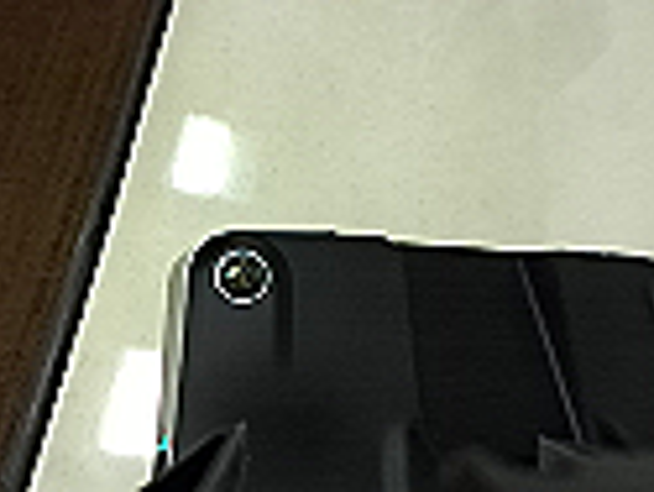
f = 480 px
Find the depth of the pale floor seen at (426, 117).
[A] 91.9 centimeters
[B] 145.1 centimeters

[A] 91.9 centimeters

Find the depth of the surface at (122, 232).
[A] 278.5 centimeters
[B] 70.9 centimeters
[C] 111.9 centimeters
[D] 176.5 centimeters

[B] 70.9 centimeters

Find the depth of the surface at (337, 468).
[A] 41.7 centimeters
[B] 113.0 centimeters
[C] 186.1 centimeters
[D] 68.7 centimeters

[A] 41.7 centimeters

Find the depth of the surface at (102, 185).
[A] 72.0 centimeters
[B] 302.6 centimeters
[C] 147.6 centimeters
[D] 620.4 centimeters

[A] 72.0 centimeters

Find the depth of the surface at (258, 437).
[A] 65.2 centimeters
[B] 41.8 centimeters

[B] 41.8 centimeters

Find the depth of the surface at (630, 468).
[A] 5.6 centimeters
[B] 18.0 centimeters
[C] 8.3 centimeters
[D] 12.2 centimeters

[B] 18.0 centimeters

